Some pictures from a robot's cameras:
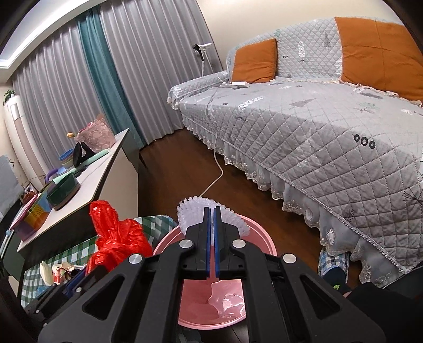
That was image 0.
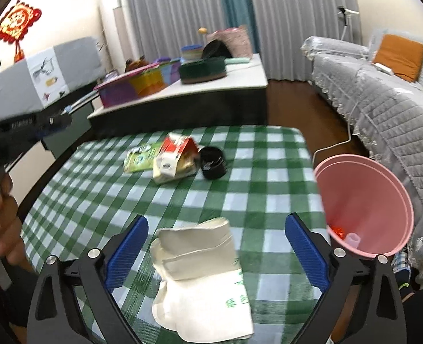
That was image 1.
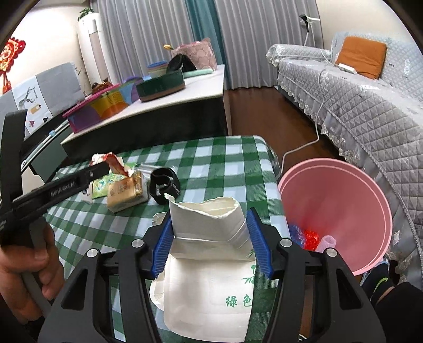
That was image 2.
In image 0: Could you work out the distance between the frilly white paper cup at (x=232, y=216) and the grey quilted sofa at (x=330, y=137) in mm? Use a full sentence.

Measured in 3D, the distance from the frilly white paper cup at (x=232, y=216) to the grey quilted sofa at (x=330, y=137) is 283 mm.

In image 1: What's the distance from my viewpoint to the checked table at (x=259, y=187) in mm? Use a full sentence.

The camera is separated from the checked table at (x=259, y=187) by 255 mm.

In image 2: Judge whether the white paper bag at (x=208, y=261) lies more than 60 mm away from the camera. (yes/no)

Yes.

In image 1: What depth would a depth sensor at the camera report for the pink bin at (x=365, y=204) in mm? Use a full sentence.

The estimated depth of the pink bin at (x=365, y=204) from the camera is 313 mm.

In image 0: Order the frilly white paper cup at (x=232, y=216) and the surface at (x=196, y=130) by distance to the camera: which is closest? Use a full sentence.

Of the frilly white paper cup at (x=232, y=216) and the surface at (x=196, y=130), the lower depth value goes to the frilly white paper cup at (x=232, y=216).

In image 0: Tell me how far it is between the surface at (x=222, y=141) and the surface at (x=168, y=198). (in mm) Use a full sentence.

The direct distance between the surface at (x=222, y=141) and the surface at (x=168, y=198) works out to 471 mm.

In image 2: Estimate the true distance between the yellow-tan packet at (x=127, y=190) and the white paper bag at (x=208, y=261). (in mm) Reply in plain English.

Straight-line distance, the yellow-tan packet at (x=127, y=190) to the white paper bag at (x=208, y=261): 180 mm.

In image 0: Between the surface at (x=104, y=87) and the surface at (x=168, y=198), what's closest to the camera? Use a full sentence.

Weighing the surface at (x=104, y=87) against the surface at (x=168, y=198) for camera distance, the nearer is the surface at (x=168, y=198).

